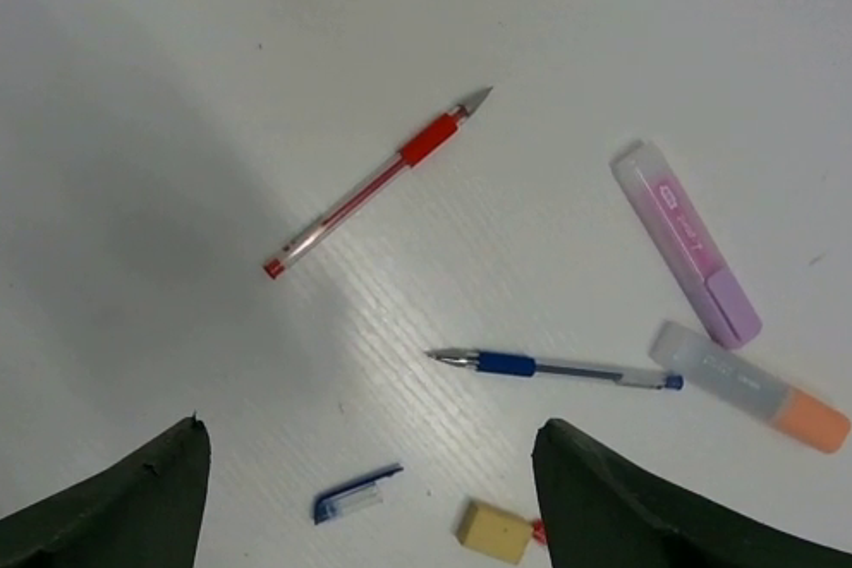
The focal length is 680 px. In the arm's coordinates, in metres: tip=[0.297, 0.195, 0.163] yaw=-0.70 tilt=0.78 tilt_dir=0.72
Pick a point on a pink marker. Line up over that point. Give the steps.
Pink marker: pixel (657, 196)
Spot straight below the gripper: (319, 346)
Error right in the picture ≈ 0.168 m
Error up in the picture ≈ 0.074 m
Picture right, in the arm's axes = (cos(yaw), sin(yaw)) = (cos(-0.70), sin(-0.70)) = (0.765, -0.644)
Picture up, in the arm's axes = (-sin(yaw), cos(yaw)) = (0.644, 0.765)
Move = error right × picture right + error up × picture up = 0.168 × (0.765, -0.644) + 0.074 × (0.644, 0.765) = (0.176, -0.052) m
Goal = tip + move = (0.297, 0.195) + (0.176, -0.052) = (0.473, 0.143) m
Distance to move = √(0.176² + (-0.052)²) = 0.184 m
Already lined up (within 0.02 m)? 0.184 ≥ 0.02, so no
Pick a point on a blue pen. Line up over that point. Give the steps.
Blue pen: pixel (466, 359)
Spot straight below the gripper: (319, 346)
Error right in the picture ≈ 0.073 m
Error up in the picture ≈ -0.007 m
Picture right, in the arm's axes = (cos(yaw), sin(yaw)) = (cos(-0.70), sin(-0.70)) = (0.765, -0.644)
Picture up, in the arm's axes = (-sin(yaw), cos(yaw)) = (0.644, 0.765)
Move = error right × picture right + error up × picture up = 0.073 × (0.765, -0.644) + (-0.007) × (0.644, 0.765) = (0.051, -0.052) m
Goal = tip + move = (0.297, 0.195) + (0.051, -0.052) = (0.348, 0.143) m
Distance to move = √(0.051² + (-0.052)²) = 0.073 m
Already lined up (within 0.02 m)? 0.073 ≥ 0.02, so no
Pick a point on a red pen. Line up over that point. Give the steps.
Red pen: pixel (444, 127)
Spot straight below the gripper: (319, 346)
Error right in the picture ≈ 0.059 m
Error up in the picture ≈ 0.104 m
Picture right, in the arm's axes = (cos(yaw), sin(yaw)) = (cos(-0.70), sin(-0.70)) = (0.765, -0.644)
Picture up, in the arm's axes = (-sin(yaw), cos(yaw)) = (0.644, 0.765)
Move = error right × picture right + error up × picture up = 0.059 × (0.765, -0.644) + 0.104 × (0.644, 0.765) = (0.112, 0.042) m
Goal = tip + move = (0.297, 0.195) + (0.112, 0.042) = (0.409, 0.237) m
Distance to move = √(0.112² + 0.042²) = 0.120 m
Already lined up (within 0.02 m)? 0.120 ≥ 0.02, so no
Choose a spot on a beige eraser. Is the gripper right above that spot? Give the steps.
Beige eraser: pixel (497, 532)
Spot straight below the gripper: (319, 346)
Error right in the picture ≈ 0.088 m
Error up in the picture ≈ -0.096 m
Picture right, in the arm's axes = (cos(yaw), sin(yaw)) = (cos(-0.70), sin(-0.70)) = (0.765, -0.644)
Picture up, in the arm's axes = (-sin(yaw), cos(yaw)) = (0.644, 0.765)
Move = error right × picture right + error up × picture up = 0.088 × (0.765, -0.644) + (-0.096) × (0.644, 0.765) = (0.005, -0.130) m
Goal = tip + move = (0.297, 0.195) + (0.005, -0.130) = (0.302, 0.065) m
Distance to move = √(0.005² + (-0.130)²) = 0.130 m
Lined up (within 0.02 m)? 0.130 ≥ 0.02, so no
